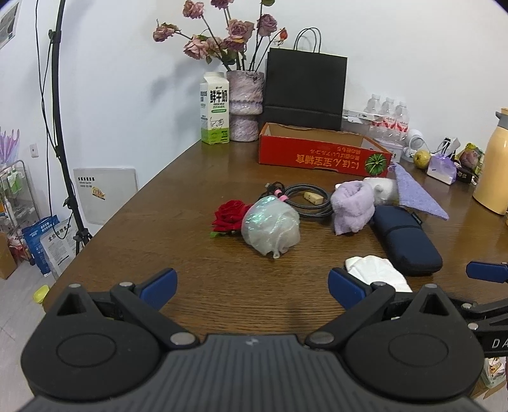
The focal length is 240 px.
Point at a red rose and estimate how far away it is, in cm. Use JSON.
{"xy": [230, 215], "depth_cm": 28.7}
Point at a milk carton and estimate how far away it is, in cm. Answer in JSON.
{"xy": [214, 90], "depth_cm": 63.5}
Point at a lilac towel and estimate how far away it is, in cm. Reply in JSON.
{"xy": [353, 198], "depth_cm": 28.6}
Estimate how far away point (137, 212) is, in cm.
33.6
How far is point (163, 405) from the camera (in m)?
0.034
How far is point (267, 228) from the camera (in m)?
0.236
